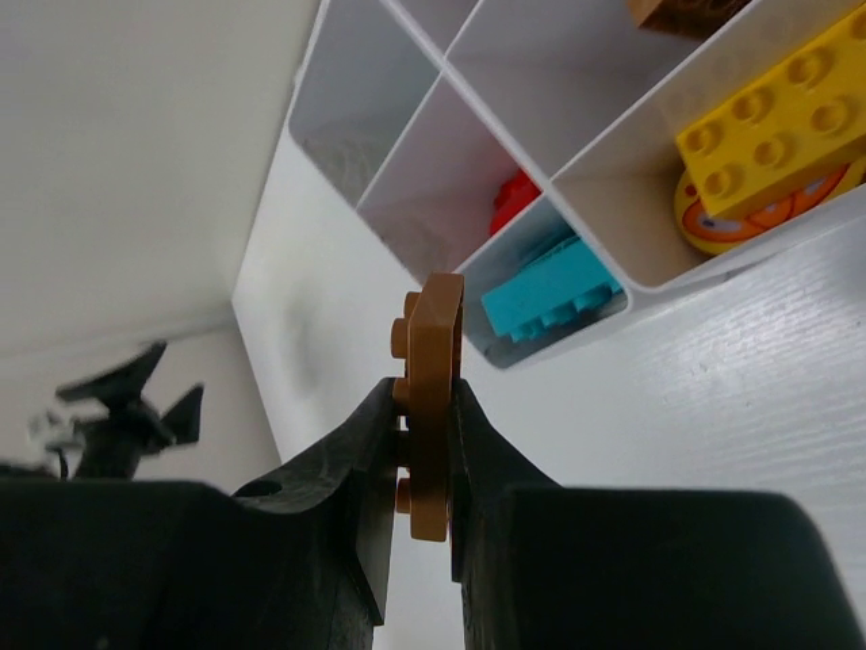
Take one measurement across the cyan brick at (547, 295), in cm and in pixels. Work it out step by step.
Physical span ≈ 2.9 cm
Edge pixels: (527, 265), (566, 323)
Span in pixels = √((566 − 527)² + (323 − 265)²) = 70 px
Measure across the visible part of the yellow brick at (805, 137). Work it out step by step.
Physical span ≈ 3.5 cm
Edge pixels: (763, 76), (830, 172)
Span in pixels = √((830 − 763)² + (172 − 76)²) = 117 px
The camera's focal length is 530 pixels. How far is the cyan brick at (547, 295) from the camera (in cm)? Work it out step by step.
Distance = focal length × physical span / span in pixels = 530 × 2.9 / 70 = 22.0 cm
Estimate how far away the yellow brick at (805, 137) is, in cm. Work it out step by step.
Distance = focal length × physical span / span in pixels = 530 × 3.5 / 117 = 15.9 cm
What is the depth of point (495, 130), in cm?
18.0
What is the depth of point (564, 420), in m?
0.329
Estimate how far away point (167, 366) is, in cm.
96.9
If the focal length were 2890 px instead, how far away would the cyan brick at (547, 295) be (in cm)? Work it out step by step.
Distance = focal length × physical span / span in pixels = 2890 × 2.9 / 70 = 119.7 cm
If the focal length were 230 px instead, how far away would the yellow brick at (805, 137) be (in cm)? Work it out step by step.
Distance = focal length × physical span / span in pixels = 230 × 3.5 / 117 = 6.9 cm
